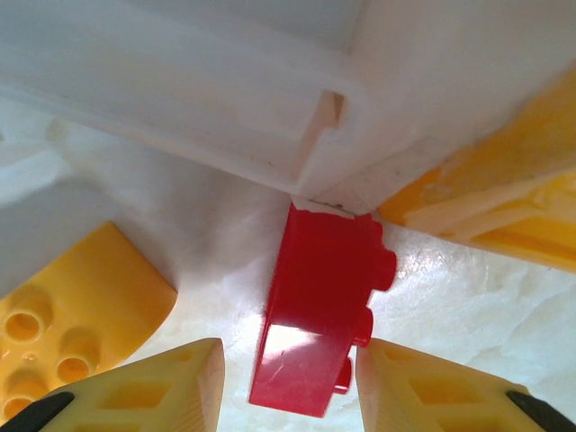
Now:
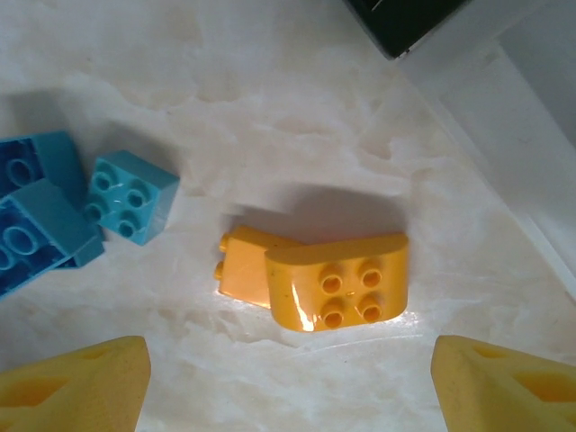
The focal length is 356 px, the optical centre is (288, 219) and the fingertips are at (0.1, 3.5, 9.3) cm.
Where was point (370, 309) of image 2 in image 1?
[63, 364]
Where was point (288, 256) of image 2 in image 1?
out of view
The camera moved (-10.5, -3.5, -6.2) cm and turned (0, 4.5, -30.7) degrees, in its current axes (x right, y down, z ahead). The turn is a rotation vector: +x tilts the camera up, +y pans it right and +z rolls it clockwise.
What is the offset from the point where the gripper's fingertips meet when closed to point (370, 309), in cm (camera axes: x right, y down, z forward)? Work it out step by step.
Same point in image 1: (63, 364)
Lens distortion: small
Without the rotation = (63, 364) rotated by (0, -4.5, 30.7) degrees = (-24, 222)
Parallax in x = -24 − 370 = -394 px
Pixels from centre = -24 − 288 = -312 px
Depth = (focal length × move right − pixels from centre × move ahead) / parallax = (356 × (-10.5) − (-312) × (-6.2)) / (-394) = (-3738 − 1934.4) / (-394) = -5672.4 / (-394) = 14.4 cm
Right of the camera = (x − centre x) × depth / focal length = (370 − 288) × 14.4 / 356 = 3.3 cm
Down from the camera = (y − centre y) × depth / focal length = (309 − 219) × 14.4 / 356 = 3.6 cm
Offset = (right, down, depth) − fingertips = (3.3, 3.6, 14.4) − (0.1, 3.5, 9.3) = (3.2, 0.1, 5.1) cm
Between the fingers? no
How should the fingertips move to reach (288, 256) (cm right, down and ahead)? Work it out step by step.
Same point in image 1: out of view, so can't triangulate
Depth by eye ≈ 14.6 cm
Right of the camera = (x − centre x) × depth / focal length = (288 − 288) × 14.6 / 356 = 0.0 cm
Down from the camera = (y − centre y) × depth / focal length = (256 − 219) × 14.6 / 356 = 1.5 cm
Offset = (right, down, depth) − fingertips = (0.0, 1.5, 14.6) − (0.1, 3.5, 9.3) = (-0.1, -2.0, 5.3) cm
Between the fingers? no
